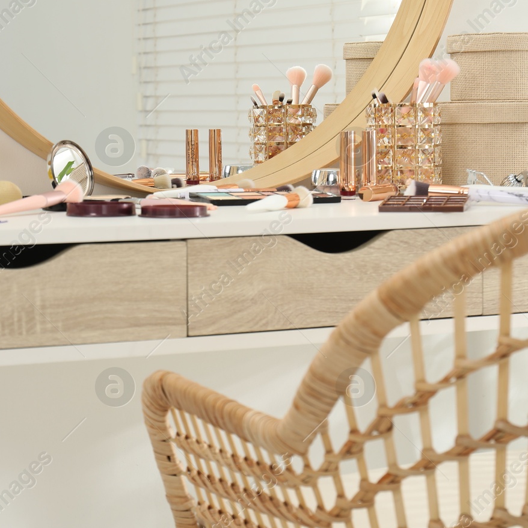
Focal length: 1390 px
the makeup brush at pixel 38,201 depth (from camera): 63.3 inches
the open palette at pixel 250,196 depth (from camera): 67.5 inches
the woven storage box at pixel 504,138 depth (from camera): 76.7 inches
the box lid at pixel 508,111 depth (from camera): 76.0 inches
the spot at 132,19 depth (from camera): 73.5 inches
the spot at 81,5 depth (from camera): 72.8 inches
